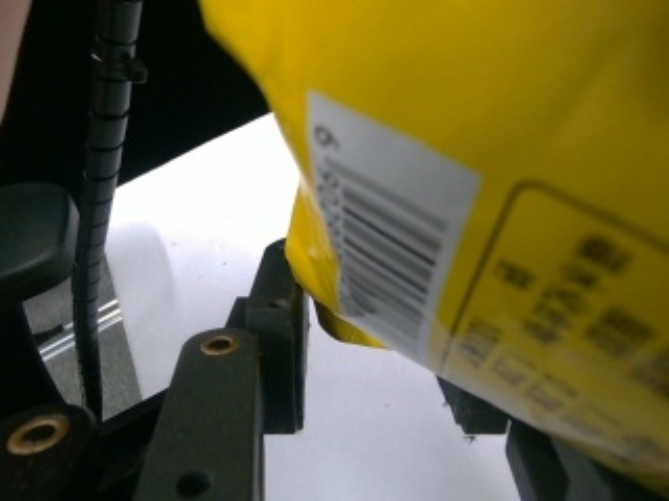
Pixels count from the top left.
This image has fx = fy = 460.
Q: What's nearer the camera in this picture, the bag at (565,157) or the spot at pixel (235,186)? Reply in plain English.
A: I'd say the bag at (565,157).
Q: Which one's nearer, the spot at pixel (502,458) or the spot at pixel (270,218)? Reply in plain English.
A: I'd say the spot at pixel (502,458).
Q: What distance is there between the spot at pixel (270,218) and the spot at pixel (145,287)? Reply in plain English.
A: approx 8.7 cm
